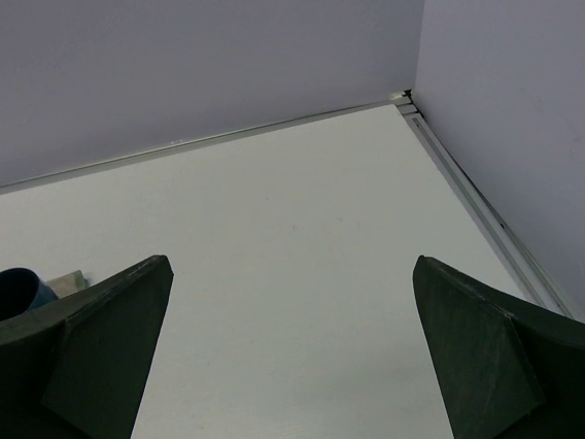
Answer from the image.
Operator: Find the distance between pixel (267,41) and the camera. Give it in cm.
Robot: roughly 66 cm
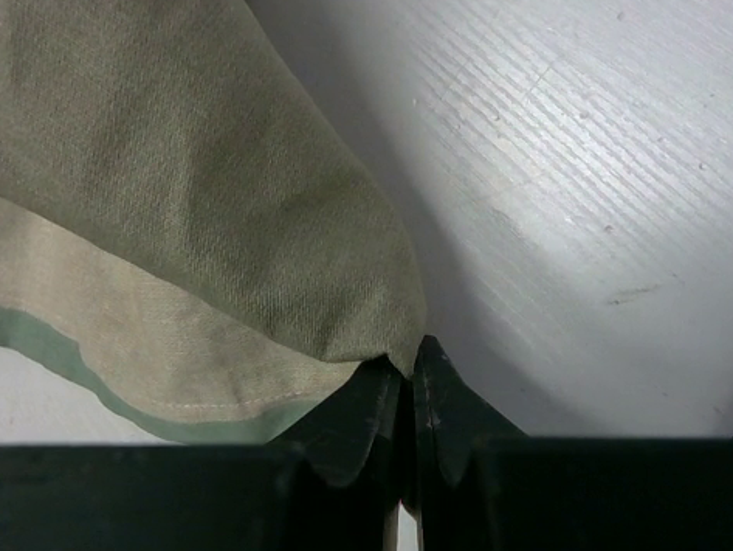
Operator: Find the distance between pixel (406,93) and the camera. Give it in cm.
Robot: roughly 16 cm
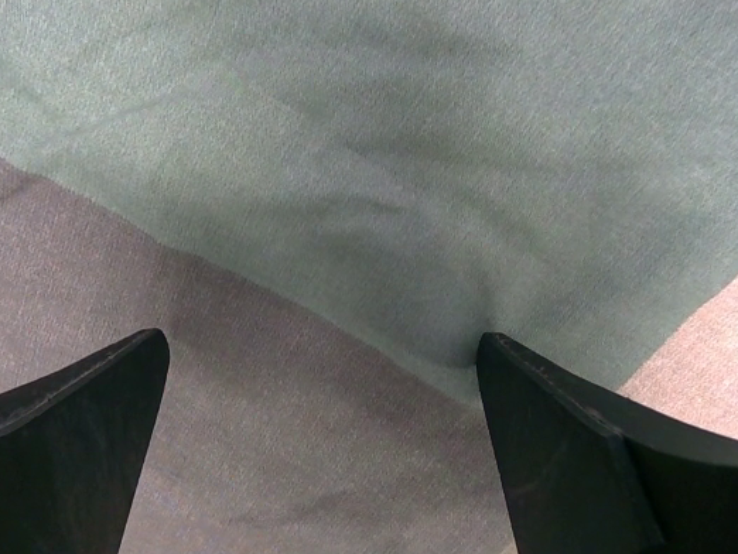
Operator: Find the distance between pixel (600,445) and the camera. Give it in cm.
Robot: roughly 8 cm
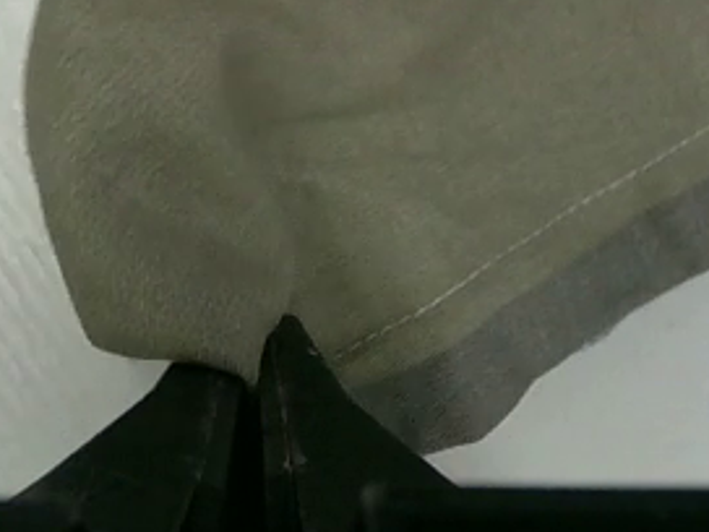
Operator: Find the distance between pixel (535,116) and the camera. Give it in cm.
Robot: roughly 17 cm
